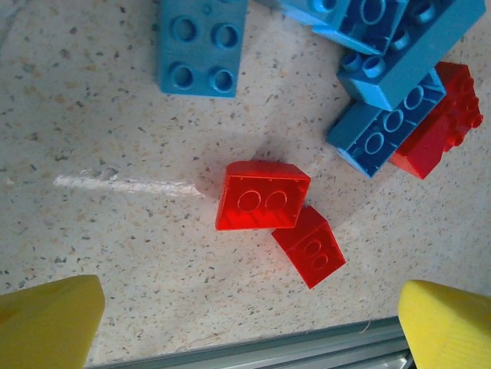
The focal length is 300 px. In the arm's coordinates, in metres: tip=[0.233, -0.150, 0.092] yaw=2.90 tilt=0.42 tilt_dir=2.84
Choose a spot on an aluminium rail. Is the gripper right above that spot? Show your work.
Aluminium rail: at (253, 355)
Spot straight below the gripper: (187, 181)
Gap right in the image: about 0.040 m
Gap up in the image: about -0.184 m
Image right, in the arm's axes = (cos(yaw), sin(yaw)) = (cos(2.90), sin(2.90)) = (-0.971, 0.239)
Image up, in the arm's axes = (-sin(yaw), cos(yaw)) = (-0.239, -0.971)
Move = gap right * image right + gap up * image up = 0.040 * (-0.971, 0.239) + (-0.184) * (-0.239, -0.971) = (0.005, 0.188) m
Goal = tip + move = (0.233, -0.150) + (0.005, 0.188) = (0.238, 0.038) m
Distance to move = sqrt(0.005^2 + 0.188^2) = 0.188 m
Lined up (within 0.02 m)? 0.188 >= 0.02, so no
